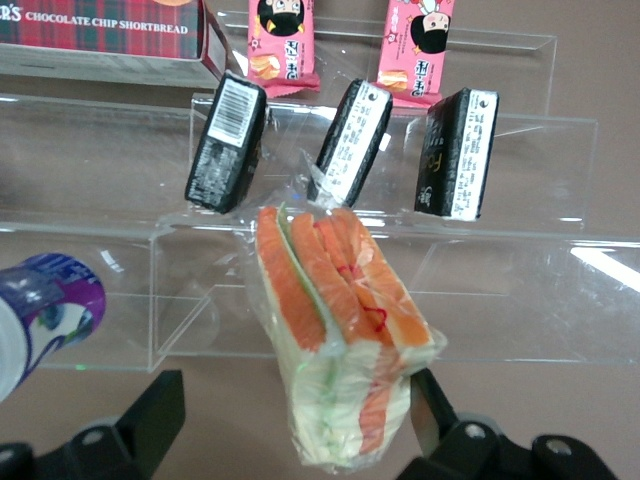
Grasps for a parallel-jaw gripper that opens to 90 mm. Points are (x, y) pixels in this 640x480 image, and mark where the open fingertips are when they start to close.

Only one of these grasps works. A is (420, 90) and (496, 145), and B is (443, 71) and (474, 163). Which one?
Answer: A

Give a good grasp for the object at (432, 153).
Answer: [[450, 91], [452, 228]]

